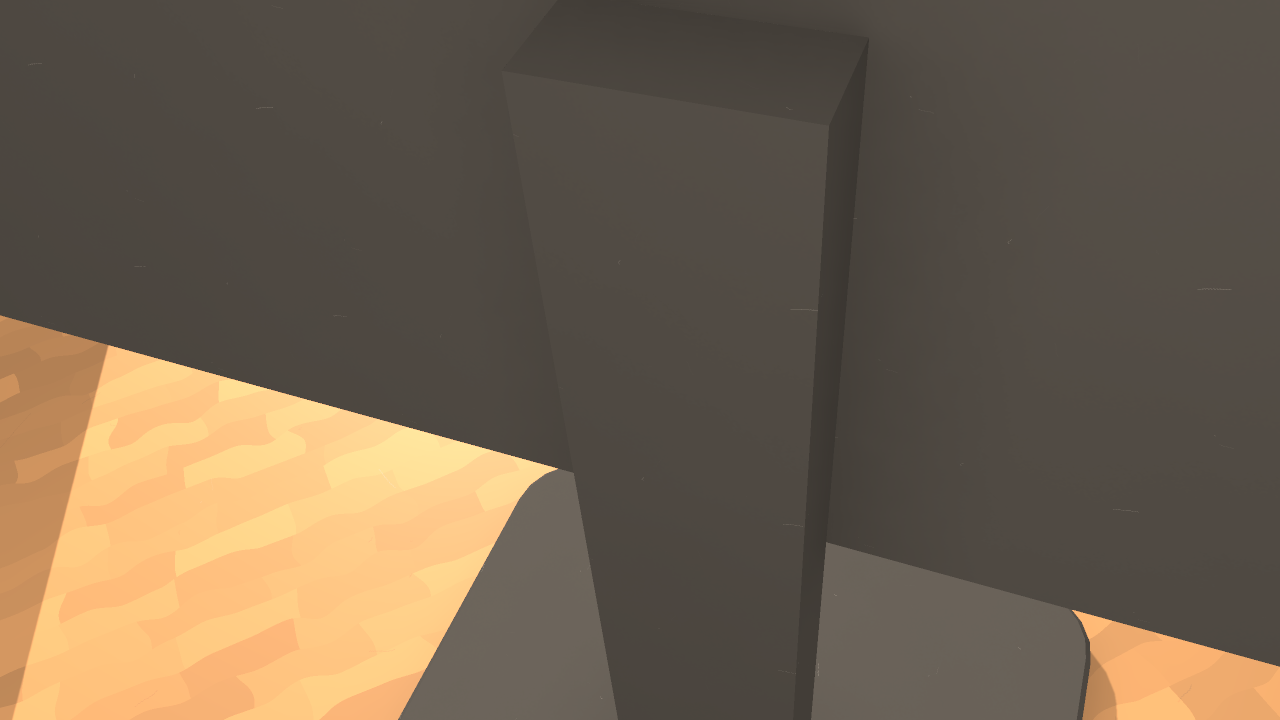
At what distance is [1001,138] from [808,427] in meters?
0.07

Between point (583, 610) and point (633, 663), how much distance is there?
102mm

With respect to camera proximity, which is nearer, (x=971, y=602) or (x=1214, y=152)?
(x=1214, y=152)

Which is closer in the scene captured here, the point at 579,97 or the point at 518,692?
the point at 579,97

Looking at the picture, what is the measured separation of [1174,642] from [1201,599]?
17.4cm

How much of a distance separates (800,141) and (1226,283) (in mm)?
82

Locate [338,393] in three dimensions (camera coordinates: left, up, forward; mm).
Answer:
(87, -10, 338)

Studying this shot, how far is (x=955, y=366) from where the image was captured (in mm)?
240

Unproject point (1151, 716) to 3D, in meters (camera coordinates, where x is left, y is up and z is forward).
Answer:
(-0.174, -0.122, 0.400)

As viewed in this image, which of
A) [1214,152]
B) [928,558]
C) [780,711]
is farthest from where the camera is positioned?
[780,711]

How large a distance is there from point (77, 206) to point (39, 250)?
0.04 meters

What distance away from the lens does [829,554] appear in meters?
0.44

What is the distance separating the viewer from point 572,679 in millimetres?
414

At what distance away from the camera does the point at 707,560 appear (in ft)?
0.91

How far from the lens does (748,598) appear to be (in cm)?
28.3

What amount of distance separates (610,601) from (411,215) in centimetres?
11.4

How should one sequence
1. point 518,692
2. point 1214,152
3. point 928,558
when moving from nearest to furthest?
point 1214,152 < point 928,558 < point 518,692

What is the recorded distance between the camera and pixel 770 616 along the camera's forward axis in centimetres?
28.6

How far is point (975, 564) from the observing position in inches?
11.22

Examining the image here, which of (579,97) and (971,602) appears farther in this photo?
(971,602)

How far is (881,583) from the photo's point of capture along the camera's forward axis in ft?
1.42

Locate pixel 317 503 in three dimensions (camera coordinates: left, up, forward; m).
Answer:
(0.134, -0.059, 0.487)

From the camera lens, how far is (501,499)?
1.580 ft
